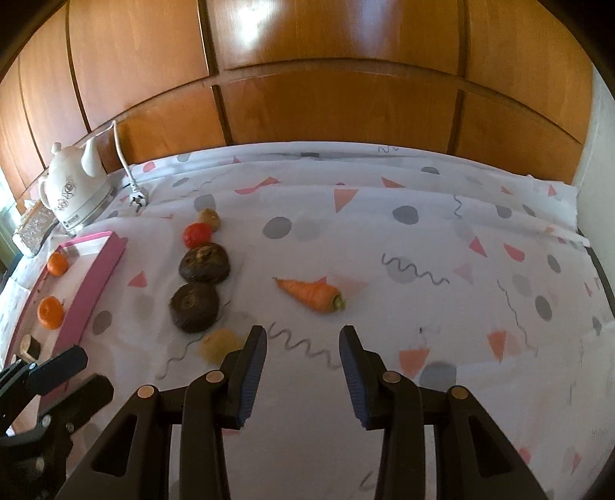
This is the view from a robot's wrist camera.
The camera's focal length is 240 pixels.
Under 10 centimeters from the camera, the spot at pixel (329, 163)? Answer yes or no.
No
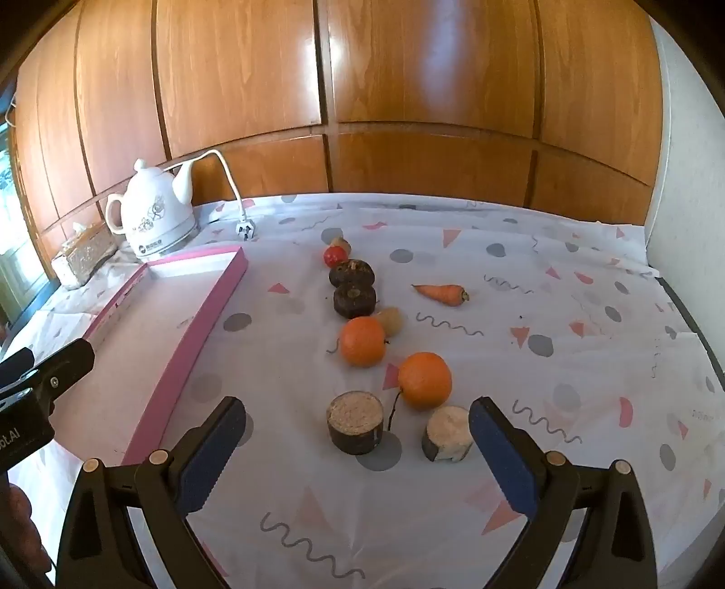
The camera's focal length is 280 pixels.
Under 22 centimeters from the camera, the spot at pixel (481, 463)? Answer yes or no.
Yes
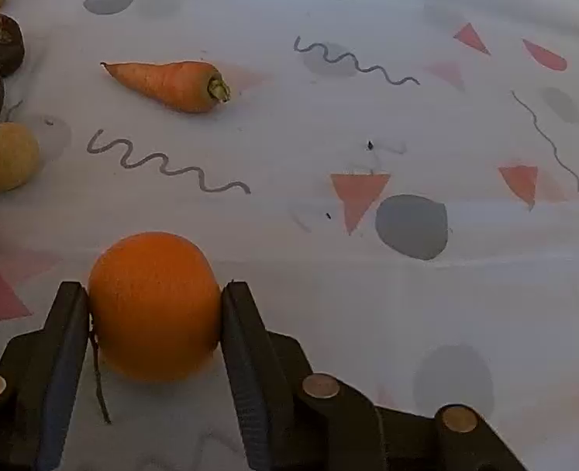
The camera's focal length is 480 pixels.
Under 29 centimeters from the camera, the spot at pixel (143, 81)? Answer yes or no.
Yes
